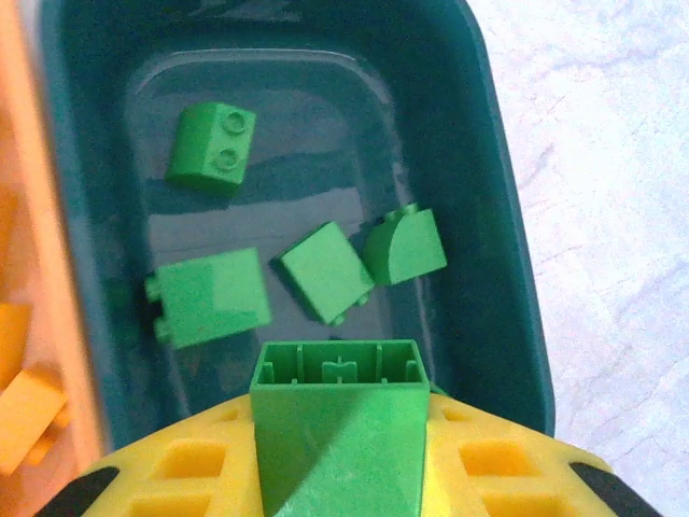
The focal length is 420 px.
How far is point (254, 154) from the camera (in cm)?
20.5
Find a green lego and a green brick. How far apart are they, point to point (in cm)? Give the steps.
Green lego: at (340, 406), depth ≈ 7.2 cm
Green brick: at (213, 296), depth ≈ 16.3 cm
Gap across the image ≈ 5.0 cm
Depth gap = 16.3 − 7.2 = 9.1 cm
Total distance = √(gap across the image² + depth gap²) = √(5.0² + 9.1²) = 10.4 cm
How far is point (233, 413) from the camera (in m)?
0.08
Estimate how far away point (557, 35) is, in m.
0.29
